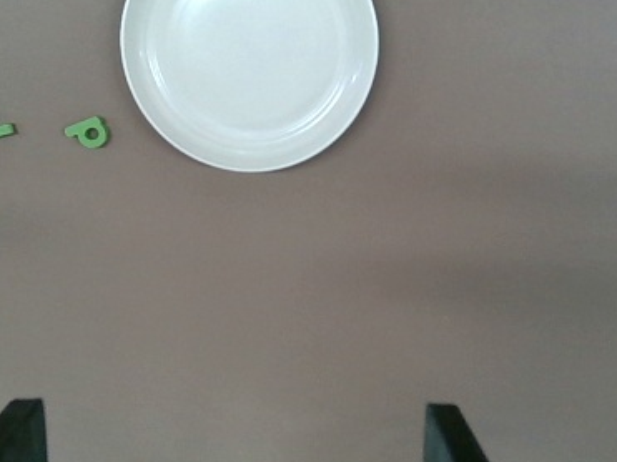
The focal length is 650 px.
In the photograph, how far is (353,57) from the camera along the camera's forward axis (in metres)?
0.498

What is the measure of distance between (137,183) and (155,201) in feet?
0.073

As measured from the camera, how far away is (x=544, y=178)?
548 millimetres

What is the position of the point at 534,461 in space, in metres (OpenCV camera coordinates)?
(0.217, 0.221, 0.643)

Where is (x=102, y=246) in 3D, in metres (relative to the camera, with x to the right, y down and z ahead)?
(-0.183, 0.014, 0.565)

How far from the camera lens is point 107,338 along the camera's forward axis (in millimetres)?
596

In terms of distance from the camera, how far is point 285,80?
0.513 meters

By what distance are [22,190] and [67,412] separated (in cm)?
22.4

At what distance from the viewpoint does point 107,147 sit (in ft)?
1.753

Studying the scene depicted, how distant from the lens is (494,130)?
53.3cm

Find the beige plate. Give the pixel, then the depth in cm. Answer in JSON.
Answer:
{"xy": [248, 40], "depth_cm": 50.2}

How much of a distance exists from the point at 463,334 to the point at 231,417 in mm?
231

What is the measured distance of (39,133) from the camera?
0.530 meters

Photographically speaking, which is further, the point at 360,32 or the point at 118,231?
the point at 118,231

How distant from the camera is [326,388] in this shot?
615 millimetres

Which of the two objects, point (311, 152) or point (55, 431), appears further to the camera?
point (55, 431)

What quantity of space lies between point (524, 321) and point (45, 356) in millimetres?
442

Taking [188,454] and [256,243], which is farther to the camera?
[188,454]
